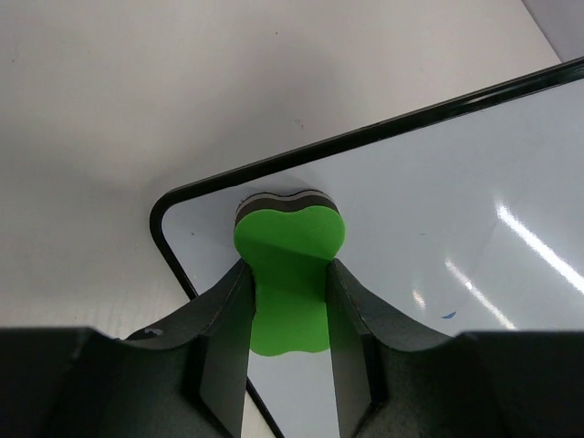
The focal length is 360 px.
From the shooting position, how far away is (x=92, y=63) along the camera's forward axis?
142 mm

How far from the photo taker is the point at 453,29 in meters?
0.297

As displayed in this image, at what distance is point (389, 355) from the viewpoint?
52 millimetres

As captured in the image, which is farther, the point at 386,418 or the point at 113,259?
the point at 113,259

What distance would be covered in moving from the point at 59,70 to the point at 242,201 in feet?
0.282

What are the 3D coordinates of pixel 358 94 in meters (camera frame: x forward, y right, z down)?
(0.234, 0.042, -0.086)

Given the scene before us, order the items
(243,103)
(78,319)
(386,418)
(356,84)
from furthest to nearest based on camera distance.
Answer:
(356,84) > (243,103) > (78,319) > (386,418)

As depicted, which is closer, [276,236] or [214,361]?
[214,361]

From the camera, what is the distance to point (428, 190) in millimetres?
143

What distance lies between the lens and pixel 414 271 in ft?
0.542

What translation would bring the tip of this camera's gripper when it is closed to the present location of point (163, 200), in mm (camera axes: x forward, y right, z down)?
(4, -54, -28)

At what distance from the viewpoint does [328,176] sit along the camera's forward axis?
0.136 meters

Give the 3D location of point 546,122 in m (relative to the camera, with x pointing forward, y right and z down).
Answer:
(0.131, 0.094, -0.038)

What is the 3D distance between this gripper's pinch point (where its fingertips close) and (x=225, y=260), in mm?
32

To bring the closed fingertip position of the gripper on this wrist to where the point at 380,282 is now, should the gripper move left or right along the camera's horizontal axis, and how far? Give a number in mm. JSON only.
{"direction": "right", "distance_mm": 42}

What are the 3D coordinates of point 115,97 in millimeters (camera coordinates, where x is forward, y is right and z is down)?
(148, -75, -53)

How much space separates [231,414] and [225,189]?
0.078 metres

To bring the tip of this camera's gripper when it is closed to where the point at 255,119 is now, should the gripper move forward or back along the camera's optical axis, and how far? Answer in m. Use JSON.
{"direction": "forward", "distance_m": 0.041}

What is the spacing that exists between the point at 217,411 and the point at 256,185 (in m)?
0.081

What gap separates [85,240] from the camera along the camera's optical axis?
0.483 feet

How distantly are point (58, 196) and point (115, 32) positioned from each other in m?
0.071

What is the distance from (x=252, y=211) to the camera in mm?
124

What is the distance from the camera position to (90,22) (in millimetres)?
140

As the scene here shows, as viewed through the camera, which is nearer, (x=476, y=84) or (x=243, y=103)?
(x=243, y=103)

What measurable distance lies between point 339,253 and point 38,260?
0.395 ft

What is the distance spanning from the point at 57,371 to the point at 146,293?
0.142 metres

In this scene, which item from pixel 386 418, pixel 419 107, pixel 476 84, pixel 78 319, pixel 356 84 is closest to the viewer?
pixel 386 418
